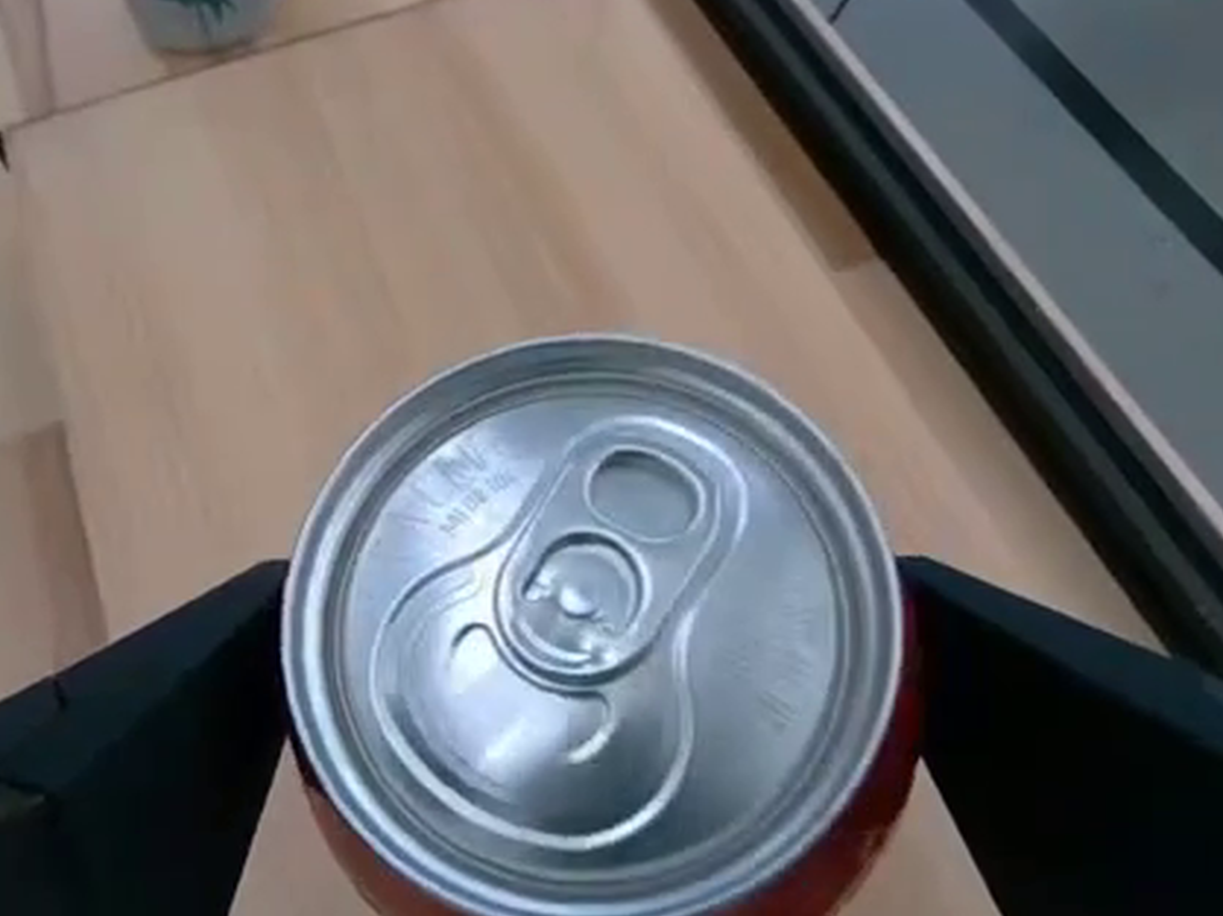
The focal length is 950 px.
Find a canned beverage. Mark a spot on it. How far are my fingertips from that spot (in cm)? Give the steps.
Where the fingertips would meet: at (608, 591), depth ≈ 10.9 cm
Canned beverage: at (595, 639), depth ≈ 8.0 cm
Forward = object depth − fingertip depth = 8.0 − 10.9 = -2.9 cm
Right of the fingertips ≈ -0.4 cm
Down from the fingertips ≈ -0.1 cm
Straight-line distance = √(forward² + right² + down²) = √((-2.9)² + (-0.4)² + (-0.1)²) = 2.9 cm
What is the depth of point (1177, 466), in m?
0.26
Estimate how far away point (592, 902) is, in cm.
7.2
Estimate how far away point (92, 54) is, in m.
0.36
